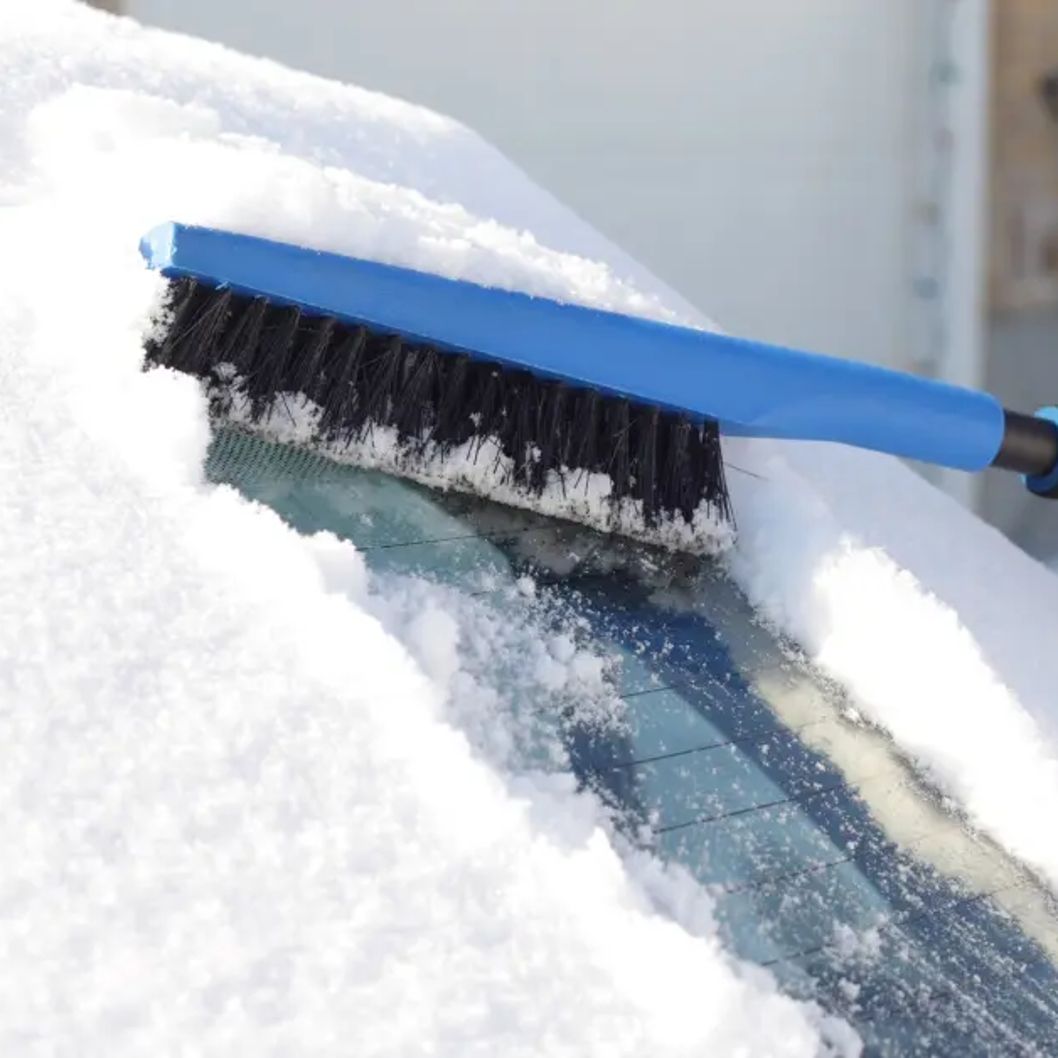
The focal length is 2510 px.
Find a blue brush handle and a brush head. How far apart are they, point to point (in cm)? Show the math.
Blue brush handle: at (689, 366), depth ~ 101.2 cm
Brush head: at (450, 418), depth ~ 97.6 cm
Gap across the image ~ 9.4 cm
Depth gap = 101.2 - 97.6 = 3.6 cm
Distance = sqrt(gap across the image**2 + depth gap**2) = sqrt(9.4**2 + 3.6**2) = 10.1 cm
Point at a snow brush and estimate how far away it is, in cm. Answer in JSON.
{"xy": [597, 393], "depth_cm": 101.5}
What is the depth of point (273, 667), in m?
0.840
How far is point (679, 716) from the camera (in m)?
0.890
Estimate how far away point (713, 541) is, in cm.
98.2
